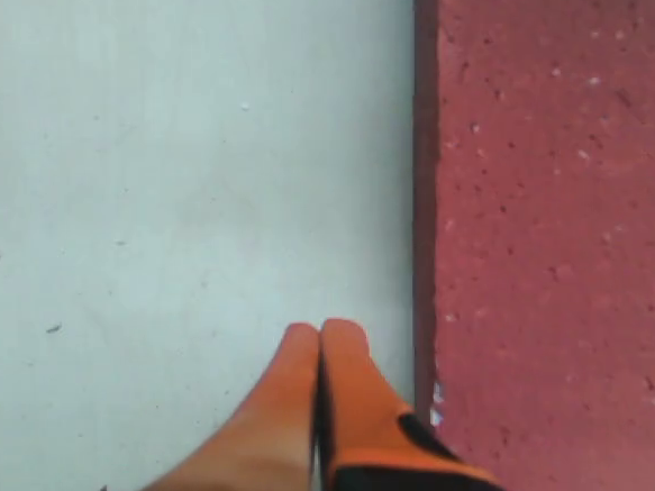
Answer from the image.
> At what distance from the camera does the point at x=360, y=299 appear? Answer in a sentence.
From the viewpoint of this photo, the point at x=360, y=299 is 17.7 centimeters away.
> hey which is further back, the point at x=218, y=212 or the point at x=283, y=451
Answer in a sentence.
Comparing how far the point at x=218, y=212 and the point at x=283, y=451 are from the camera, the farther is the point at x=218, y=212.
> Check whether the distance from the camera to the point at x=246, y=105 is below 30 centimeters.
yes
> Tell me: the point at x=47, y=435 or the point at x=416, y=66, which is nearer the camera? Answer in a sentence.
Of the two, the point at x=47, y=435 and the point at x=416, y=66, the one nearest the camera is the point at x=416, y=66.
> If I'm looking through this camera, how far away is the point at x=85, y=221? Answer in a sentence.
In this image, the depth of the point at x=85, y=221 is roughly 17.8 centimeters.
